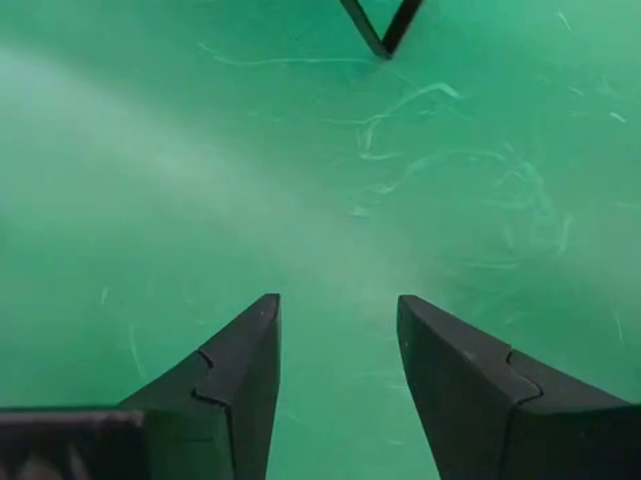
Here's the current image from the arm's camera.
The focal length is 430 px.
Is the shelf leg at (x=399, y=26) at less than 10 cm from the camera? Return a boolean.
False
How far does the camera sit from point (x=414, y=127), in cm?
24.0 cm
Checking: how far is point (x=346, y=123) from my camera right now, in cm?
25.7 cm
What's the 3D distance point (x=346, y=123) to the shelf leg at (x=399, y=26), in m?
0.061 m
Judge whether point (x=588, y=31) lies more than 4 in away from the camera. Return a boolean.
True
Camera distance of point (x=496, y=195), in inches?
8.7 in
